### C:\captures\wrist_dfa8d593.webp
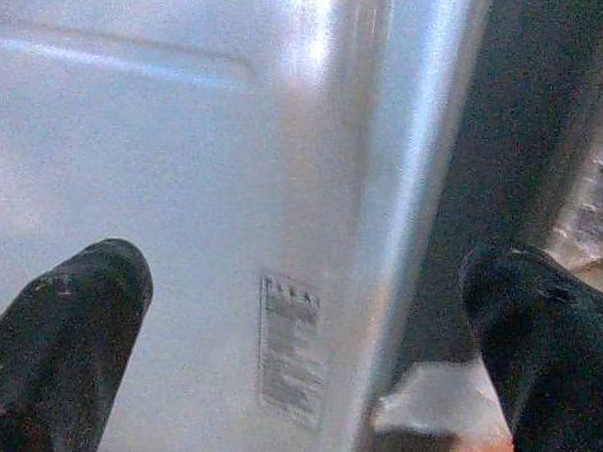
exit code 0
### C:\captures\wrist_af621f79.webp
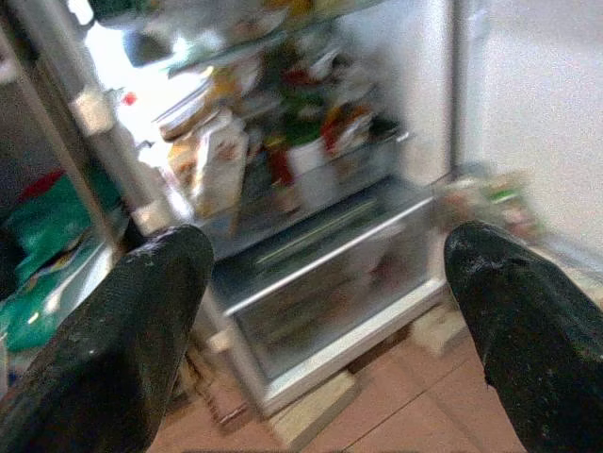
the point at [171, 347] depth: 0.08 meters
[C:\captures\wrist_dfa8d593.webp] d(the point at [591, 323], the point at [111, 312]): 0.07 meters
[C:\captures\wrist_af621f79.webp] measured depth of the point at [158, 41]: 0.59 meters
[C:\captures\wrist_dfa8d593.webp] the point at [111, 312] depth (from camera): 0.08 meters
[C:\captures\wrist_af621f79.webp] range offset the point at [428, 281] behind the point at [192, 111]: 0.33 meters
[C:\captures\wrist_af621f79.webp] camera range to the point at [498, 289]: 0.08 meters
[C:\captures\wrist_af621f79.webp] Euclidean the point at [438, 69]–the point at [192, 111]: 0.44 meters
